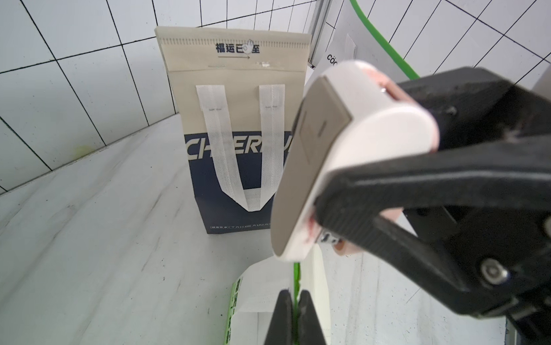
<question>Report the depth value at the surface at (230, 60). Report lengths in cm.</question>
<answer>It's 19.2 centimeters away.</answer>
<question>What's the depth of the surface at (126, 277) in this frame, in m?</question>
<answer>Its depth is about 0.301 meters.</answer>
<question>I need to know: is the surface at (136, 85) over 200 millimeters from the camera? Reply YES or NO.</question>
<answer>YES</answer>
